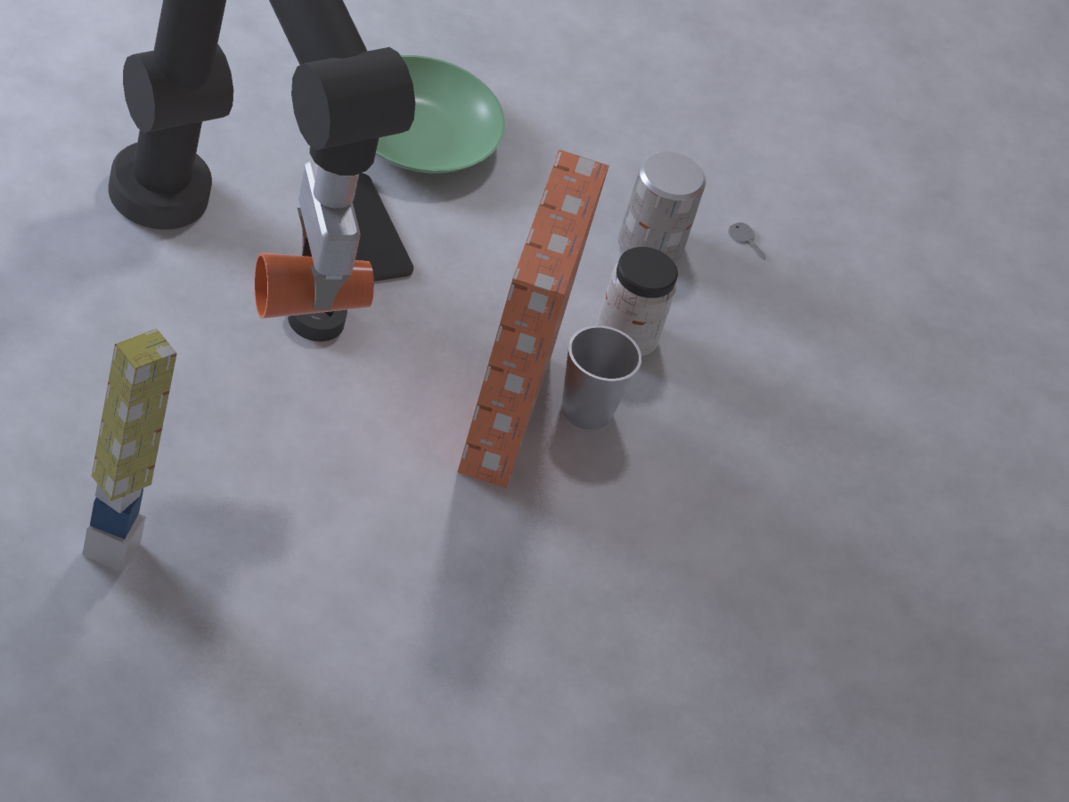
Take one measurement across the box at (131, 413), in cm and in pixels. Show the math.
Real size ≈ 5.7 cm
Edge pixels: (104, 409), (163, 419)
Apparent size = √((163 - 104)² + (419 - 409)²) = 60 px
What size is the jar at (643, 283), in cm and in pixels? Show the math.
Real size ≈ 9.5 cm
Edge pixels: (626, 334), (655, 248)
Apparent size = √((655 - 626)² + (334 - 248)²) = 91 px
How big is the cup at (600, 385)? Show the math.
Real size ≈ 10.8 cm
Edge pixels: (595, 429), (608, 326)
Apparent size = √((608 - 595)² + (429 - 326)²) = 104 px
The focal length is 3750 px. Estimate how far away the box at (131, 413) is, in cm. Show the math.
Depth = focal length · real size / apparent size = 3750 · 5.7 / 60 = 356.2 cm
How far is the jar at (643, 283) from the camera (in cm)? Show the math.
Depth = focal length · real size / apparent size = 3750 · 9.5 / 91 = 391.5 cm
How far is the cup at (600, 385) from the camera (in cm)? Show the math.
Depth = focal length · real size / apparent size = 3750 · 10.8 / 104 = 389.4 cm
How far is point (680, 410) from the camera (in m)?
3.978
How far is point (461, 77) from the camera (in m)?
4.214
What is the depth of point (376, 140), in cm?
355.8
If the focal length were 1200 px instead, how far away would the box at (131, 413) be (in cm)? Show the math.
Depth = focal length · real size / apparent size = 1200 · 5.7 / 60 = 114.0 cm
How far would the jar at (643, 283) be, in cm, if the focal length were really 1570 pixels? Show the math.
Depth = focal length · real size / apparent size = 1570 · 9.5 / 91 = 163.9 cm
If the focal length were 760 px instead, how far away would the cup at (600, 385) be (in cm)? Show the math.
Depth = focal length · real size / apparent size = 760 · 10.8 / 104 = 78.9 cm
